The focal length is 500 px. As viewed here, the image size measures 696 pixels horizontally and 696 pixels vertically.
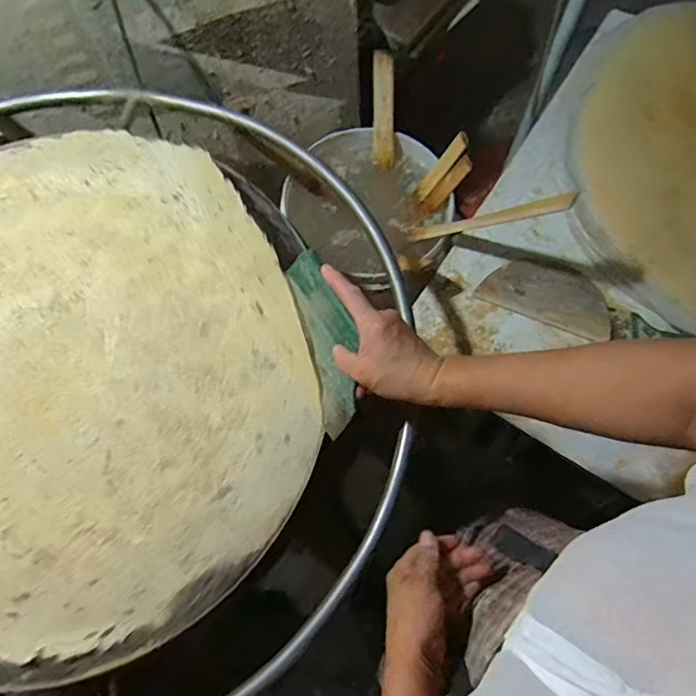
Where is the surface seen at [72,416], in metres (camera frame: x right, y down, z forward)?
(-0.303, 0.076, 0.555)

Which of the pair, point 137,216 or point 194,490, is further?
point 137,216

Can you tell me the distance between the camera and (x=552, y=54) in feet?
3.777

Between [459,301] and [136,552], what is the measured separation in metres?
0.562

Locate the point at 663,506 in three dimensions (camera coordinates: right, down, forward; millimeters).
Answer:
(191, 96, 300)

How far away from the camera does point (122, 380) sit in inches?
22.32

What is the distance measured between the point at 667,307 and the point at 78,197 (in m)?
0.832

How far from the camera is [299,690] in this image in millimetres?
1203

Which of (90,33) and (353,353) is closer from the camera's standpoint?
(353,353)

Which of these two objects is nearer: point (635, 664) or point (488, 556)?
point (635, 664)

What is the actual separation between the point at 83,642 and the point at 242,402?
27.8 centimetres

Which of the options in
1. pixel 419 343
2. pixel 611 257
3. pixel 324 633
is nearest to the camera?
pixel 419 343

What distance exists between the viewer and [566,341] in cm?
77.0

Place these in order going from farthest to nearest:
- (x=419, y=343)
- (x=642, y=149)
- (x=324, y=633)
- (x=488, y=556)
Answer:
(x=324, y=633), (x=642, y=149), (x=488, y=556), (x=419, y=343)

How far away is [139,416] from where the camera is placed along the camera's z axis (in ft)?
1.819

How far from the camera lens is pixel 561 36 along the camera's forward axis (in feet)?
3.641

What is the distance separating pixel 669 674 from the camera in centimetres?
21.7

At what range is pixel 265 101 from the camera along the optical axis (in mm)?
941

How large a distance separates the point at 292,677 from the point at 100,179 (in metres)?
1.180

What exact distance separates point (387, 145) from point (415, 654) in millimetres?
769

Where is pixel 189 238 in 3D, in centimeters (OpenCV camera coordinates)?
(-19.4, -13.4, 62.3)

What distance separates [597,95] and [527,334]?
52.1 centimetres

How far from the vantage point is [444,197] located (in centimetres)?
85.8
